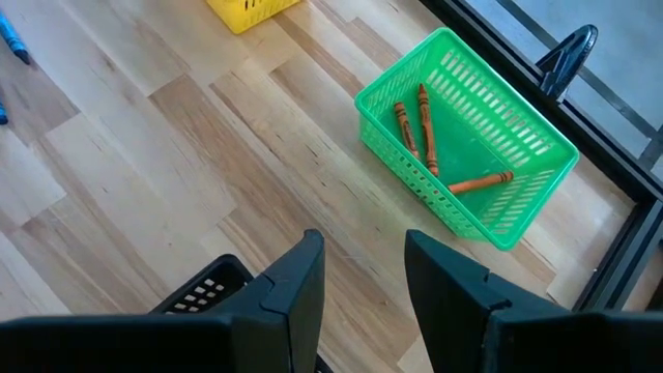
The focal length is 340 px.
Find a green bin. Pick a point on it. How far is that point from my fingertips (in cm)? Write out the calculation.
Where the fingertips would meet: pixel (370, 243), depth: about 10.9 cm
Green bin: pixel (467, 155), depth: about 30.8 cm
Forward = object depth - fingertip depth = 30.8 - 10.9 = 19.9 cm
Right of the fingertips: about 10.8 cm
Down from the fingertips: about -4.6 cm
Distance = sqrt(forward^2 + right^2 + down^2) = sqrt(19.9^2 + 10.8^2 + (-4.6)^2) = 23.1 cm
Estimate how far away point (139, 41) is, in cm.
28.4
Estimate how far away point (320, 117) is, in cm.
29.6
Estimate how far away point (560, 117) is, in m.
0.330
